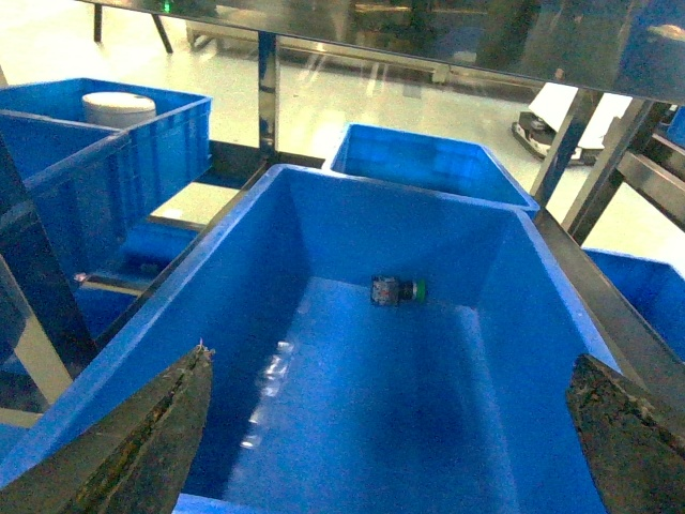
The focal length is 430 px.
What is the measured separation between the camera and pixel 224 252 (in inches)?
15.98

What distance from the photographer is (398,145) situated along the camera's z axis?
0.998 meters

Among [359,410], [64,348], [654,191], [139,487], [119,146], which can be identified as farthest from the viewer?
[654,191]

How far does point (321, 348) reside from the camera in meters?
0.542

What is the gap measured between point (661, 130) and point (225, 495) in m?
1.008

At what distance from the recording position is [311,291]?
63.3 centimetres

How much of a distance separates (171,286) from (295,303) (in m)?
0.289

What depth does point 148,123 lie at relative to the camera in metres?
0.716

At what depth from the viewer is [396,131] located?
0.979 m

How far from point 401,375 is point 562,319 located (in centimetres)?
20.6

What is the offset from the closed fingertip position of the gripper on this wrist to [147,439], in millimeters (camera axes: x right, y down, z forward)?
(-44, 7, -28)

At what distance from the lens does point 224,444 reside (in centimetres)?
40.8

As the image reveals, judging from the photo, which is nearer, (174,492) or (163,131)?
(174,492)

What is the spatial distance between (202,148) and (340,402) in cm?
74.2

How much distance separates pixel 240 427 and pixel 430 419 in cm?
20.4

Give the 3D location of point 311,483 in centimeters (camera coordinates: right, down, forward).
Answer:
(-3.5, 20.0, 39.0)

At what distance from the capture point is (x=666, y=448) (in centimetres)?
7.2

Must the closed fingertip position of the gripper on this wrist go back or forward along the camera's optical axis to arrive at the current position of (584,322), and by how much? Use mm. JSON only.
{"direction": "forward", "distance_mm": 268}

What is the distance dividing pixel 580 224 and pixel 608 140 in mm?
190

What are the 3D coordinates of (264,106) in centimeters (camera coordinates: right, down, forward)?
(-19.1, -35.4, 94.9)

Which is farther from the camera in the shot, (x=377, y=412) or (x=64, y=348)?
(x=377, y=412)

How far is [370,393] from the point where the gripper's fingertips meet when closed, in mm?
411

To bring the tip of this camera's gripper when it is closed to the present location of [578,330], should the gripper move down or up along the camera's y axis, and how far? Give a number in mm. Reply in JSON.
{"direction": "down", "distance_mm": 32}

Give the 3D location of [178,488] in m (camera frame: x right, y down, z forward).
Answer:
(-0.036, 0.046, 0.087)

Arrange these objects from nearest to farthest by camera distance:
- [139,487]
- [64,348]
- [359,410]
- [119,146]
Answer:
[139,487] → [64,348] → [359,410] → [119,146]

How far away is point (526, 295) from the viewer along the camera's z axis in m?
0.485

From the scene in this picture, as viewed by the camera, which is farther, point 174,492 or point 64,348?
point 64,348
